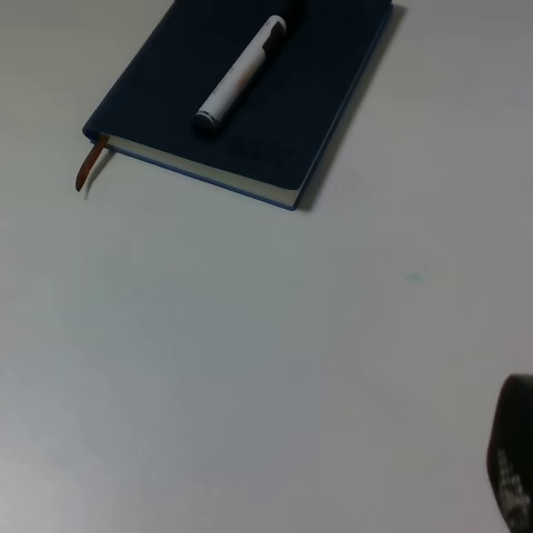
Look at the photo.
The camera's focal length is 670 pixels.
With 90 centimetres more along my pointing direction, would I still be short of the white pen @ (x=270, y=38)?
nope

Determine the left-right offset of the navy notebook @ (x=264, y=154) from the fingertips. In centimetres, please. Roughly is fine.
5 centimetres to the right

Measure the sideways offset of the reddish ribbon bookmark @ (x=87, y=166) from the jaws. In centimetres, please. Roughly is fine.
6 centimetres to the left

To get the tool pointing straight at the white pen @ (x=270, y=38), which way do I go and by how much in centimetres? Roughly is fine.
6 centimetres to the right and 4 centimetres up

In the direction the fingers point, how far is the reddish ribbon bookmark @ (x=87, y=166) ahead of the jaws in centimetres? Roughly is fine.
around 32 centimetres

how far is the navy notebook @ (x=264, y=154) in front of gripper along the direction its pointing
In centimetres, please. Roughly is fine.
around 31 centimetres

